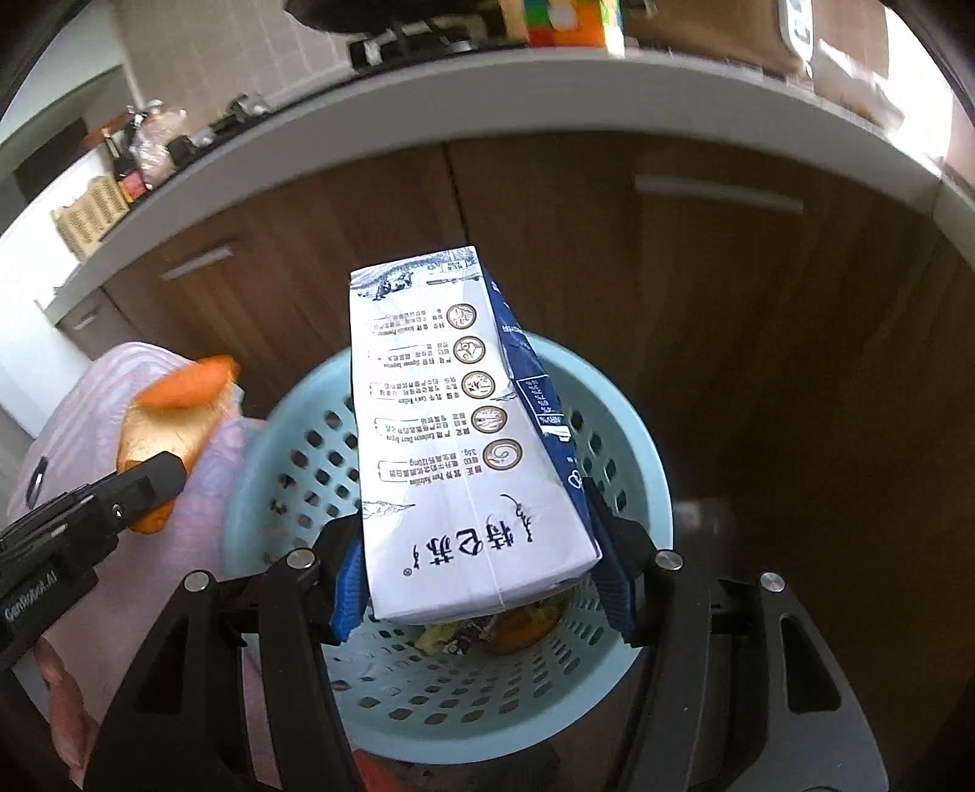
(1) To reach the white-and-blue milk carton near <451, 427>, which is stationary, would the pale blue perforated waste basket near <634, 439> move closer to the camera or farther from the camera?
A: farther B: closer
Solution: B
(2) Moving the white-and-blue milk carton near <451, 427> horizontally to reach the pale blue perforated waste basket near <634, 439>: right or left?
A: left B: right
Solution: B
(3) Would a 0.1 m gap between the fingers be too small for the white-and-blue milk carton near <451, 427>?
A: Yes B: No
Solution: B
